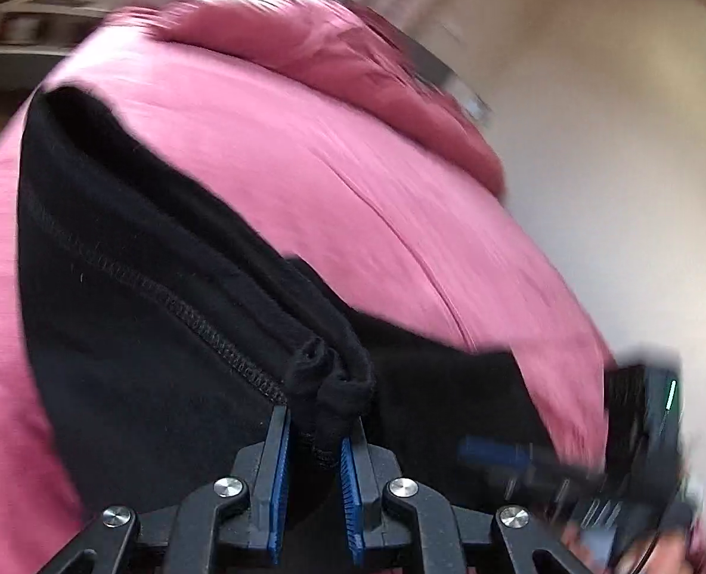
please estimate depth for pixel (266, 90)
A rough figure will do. roughly 0.76 meters
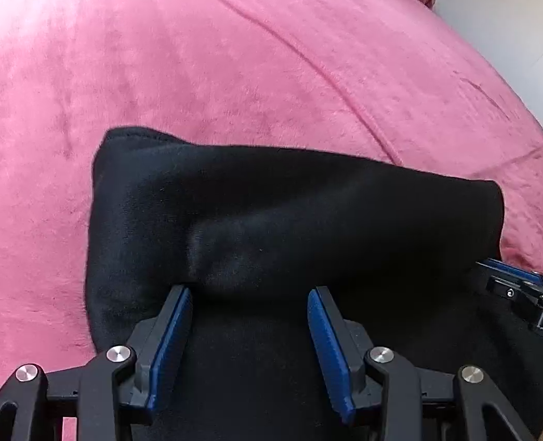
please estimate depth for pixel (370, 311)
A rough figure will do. roughly 0.17 meters
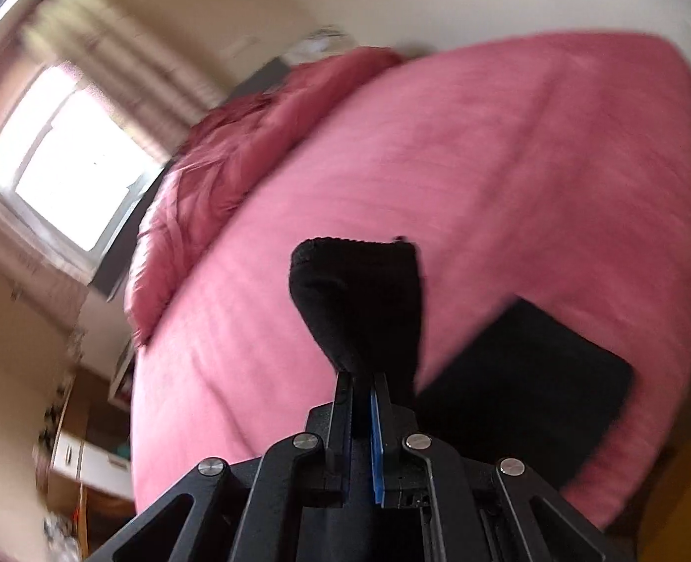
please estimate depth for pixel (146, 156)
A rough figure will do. roughly 1.50 meters
